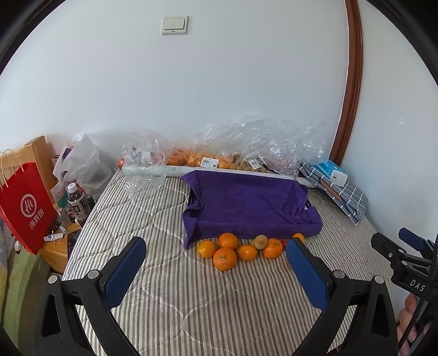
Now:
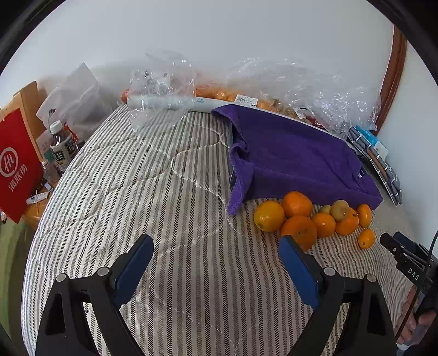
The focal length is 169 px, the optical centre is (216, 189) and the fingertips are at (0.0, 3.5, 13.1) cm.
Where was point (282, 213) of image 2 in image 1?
[214, 246]
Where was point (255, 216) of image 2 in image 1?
[197, 249]
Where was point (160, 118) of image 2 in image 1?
[146, 185]
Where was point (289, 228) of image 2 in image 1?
[216, 255]
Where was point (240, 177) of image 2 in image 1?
[186, 228]
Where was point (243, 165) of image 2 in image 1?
[189, 220]
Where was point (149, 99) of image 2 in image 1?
[137, 170]
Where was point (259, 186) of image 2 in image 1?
[204, 231]
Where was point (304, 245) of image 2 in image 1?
[226, 266]
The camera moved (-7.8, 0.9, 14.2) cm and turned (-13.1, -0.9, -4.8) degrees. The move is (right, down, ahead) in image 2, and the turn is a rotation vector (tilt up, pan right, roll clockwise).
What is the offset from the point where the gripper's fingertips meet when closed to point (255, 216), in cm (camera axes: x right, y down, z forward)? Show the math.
Same point in image 1: (197, 249)
Lens distortion: small
Corrected for the turn = (197, 249) rotated by (13.1, 0.9, 4.8) degrees = (197, 207)
Shift in x = 197 - 255 = -58 px
Pixels from centre = 197 - 216 = -19 px
Depth = (focal length × move right - pixels from centre × move ahead) / shift = (169 × (-7.8) - (-19) × 14.2) / (-58) = (-1318.2 - (-269.8)) / (-58) = -1048.4 / (-58) = 18.1 cm
Right of the camera ≈ 4.4 cm
Down from the camera ≈ 2.9 cm
Offset = (right, down, depth) - fingertips = (4.4, 2.9, 18.1) - (0.0, 3.5, 13.1) = (4.4, -0.6, 5.0) cm
If I closed now, would that point be between the fingertips? no
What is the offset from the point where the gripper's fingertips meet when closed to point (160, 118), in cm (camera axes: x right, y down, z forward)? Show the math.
Same point in image 1: (146, 185)
Lens distortion: too large to triangulate
Estimated depth ≈ 27.7 cm
Right of the camera ≈ -10.3 cm
Down from the camera ≈ -12.9 cm
Offset = (right, down, depth) - fingertips = (-10.3, -12.9, 27.7) - (0.0, 3.5, 13.1) = (-10.3, -16.4, 14.6) cm
If I closed now, would that point be between the fingertips? no
